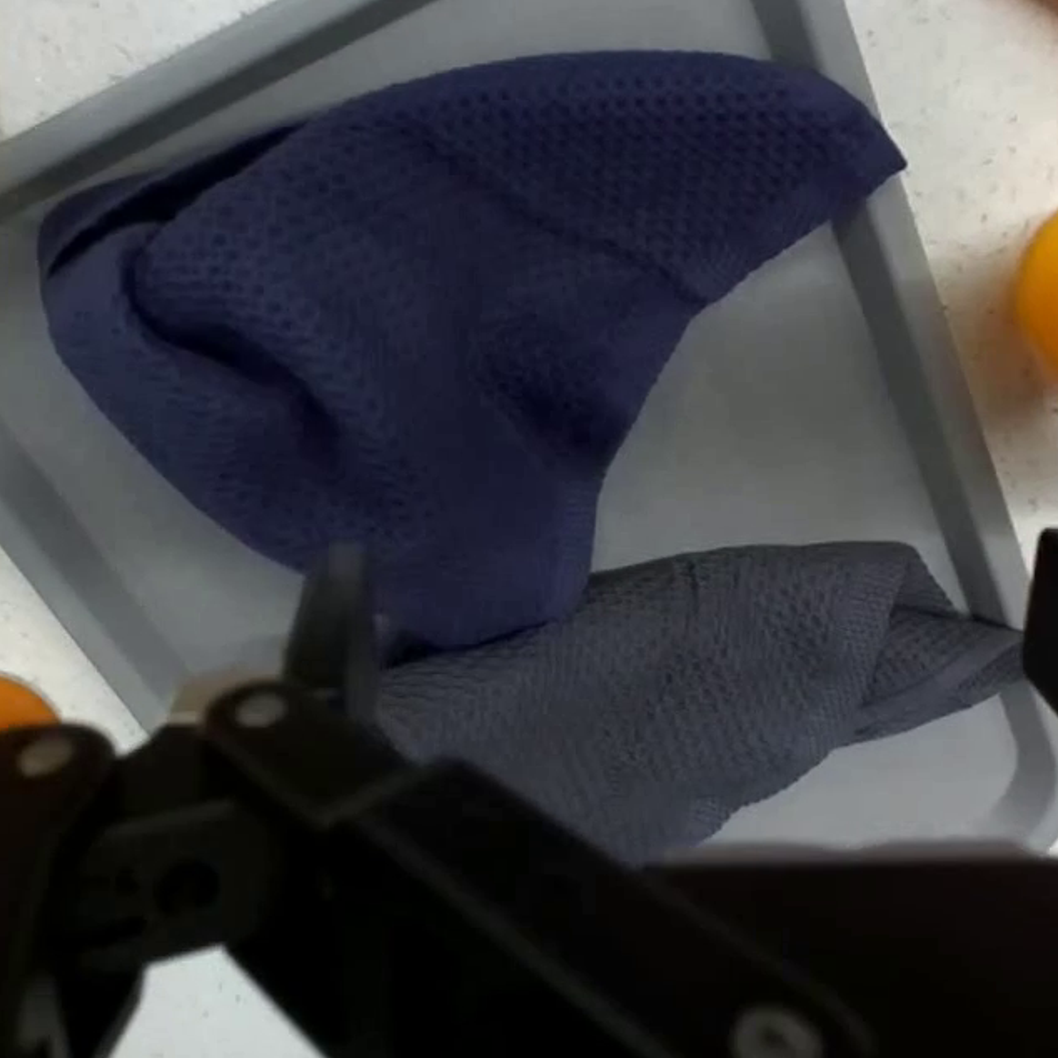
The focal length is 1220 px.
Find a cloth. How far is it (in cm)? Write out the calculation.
Location: (376, 304)
Opposite edges: (225, 527), (576, 55)
Span in the image = sqrt((576 - 225)^2 + (527 - 55)^2) = 588 px
Actual span ≈ 15.9 cm
Distance = focal length * actual span / span in the image = 1220 * 15.9 / 588 = 33.0 cm
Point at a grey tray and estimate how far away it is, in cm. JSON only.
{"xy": [806, 438], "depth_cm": 40.6}
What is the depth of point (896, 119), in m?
0.362
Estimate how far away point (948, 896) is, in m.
0.088
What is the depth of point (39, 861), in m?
0.092
